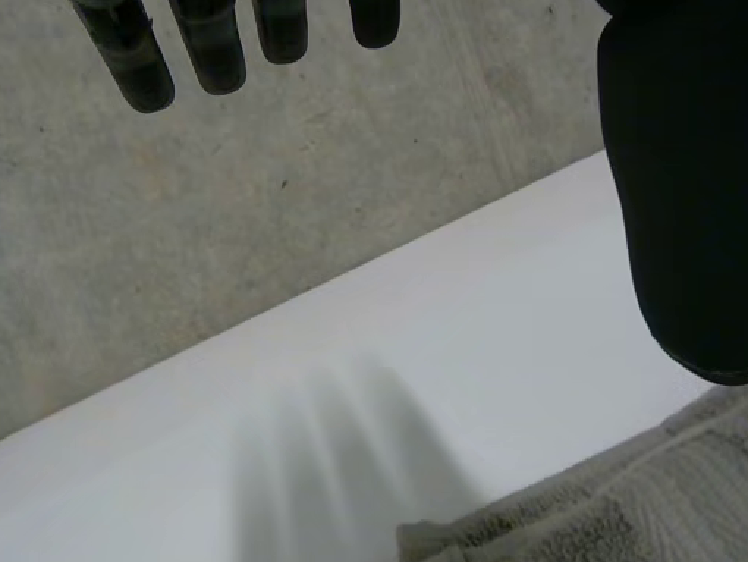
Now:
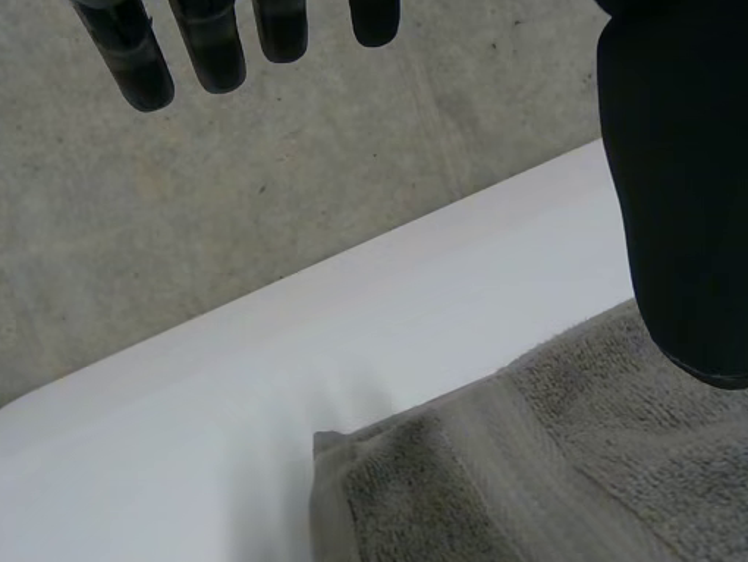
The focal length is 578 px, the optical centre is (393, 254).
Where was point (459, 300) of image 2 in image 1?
[554, 311]
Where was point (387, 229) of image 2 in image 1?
[431, 228]
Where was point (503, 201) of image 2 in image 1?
[572, 190]
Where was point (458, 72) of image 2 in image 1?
[509, 41]
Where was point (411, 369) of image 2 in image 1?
[511, 409]
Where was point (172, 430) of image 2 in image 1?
[182, 496]
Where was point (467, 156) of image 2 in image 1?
[521, 140]
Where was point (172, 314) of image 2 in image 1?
[181, 335]
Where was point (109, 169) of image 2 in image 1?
[101, 163]
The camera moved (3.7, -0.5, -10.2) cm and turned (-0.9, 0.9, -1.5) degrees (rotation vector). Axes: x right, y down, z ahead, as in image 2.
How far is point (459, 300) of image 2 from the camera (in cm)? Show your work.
In image 1: (554, 311)
Lens distortion: small
Without the rotation = (554, 311) rotated by (0.9, -0.9, 1.5) degrees = (543, 306)
Parallax in x = 543 − 459 = 84 px
Pixels from centre = 543 − 393 = 150 px
Depth = (focal length × move right − pixels from centre × move ahead) ÷ parallax = (578 × 3.7 − 150 × (-10.2)) ÷ 84 = (2138.6 − (-1530)) ÷ 84 = 3668.6 ÷ 84 = 43.7 cm
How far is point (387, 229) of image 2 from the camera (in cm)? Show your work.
In image 1: (431, 228)
Lens distortion: small
Without the rotation = (431, 228) rotated by (0.9, -0.9, 1.5) degrees = (423, 220)
Parallax in x = 423 − 387 = 36 px
Pixels from centre = 423 − 393 = 30 px
Depth = (focal length × move right − pixels from centre × move ahead) ÷ parallax = (578 × 3.7 − 30 × (-10.2)) ÷ 36 = (2138.6 − (-306)) ÷ 36 = 2444.6 ÷ 36 = 67.9 cm
